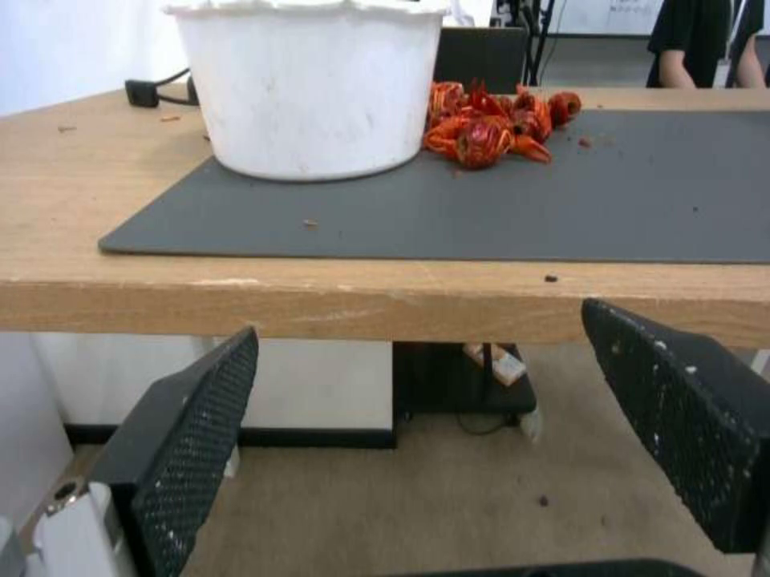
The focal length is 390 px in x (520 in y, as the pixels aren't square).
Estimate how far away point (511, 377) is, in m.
1.215
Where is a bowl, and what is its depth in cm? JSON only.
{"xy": [313, 87], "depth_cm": 25.1}
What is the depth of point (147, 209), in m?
0.246
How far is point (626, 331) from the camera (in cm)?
9.4
